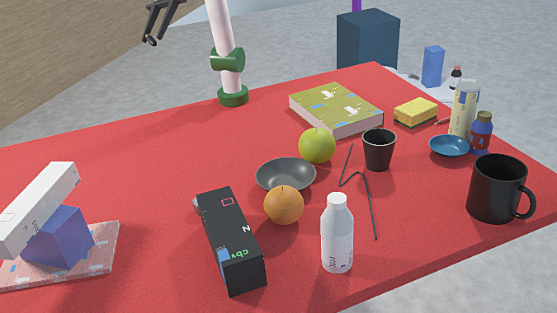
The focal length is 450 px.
**Question:** What is the true 3D distance from the bottle at (x=337, y=235) to the cup at (x=378, y=153)?
**Answer:** Approximately 29.7 cm.

**Question:** What's the depth to the mug at (x=497, y=193)?
**Answer:** Approximately 77.8 cm.

**Question:** Give me the direct distance from the spot at pixel (x=531, y=177) to the mug at (x=497, y=193).
**Answer:** Approximately 20.3 cm.

**Question:** Which object, the cup at (x=378, y=153) or the bottle at (x=337, y=235), has more distance to the camera?
**Answer:** The cup.

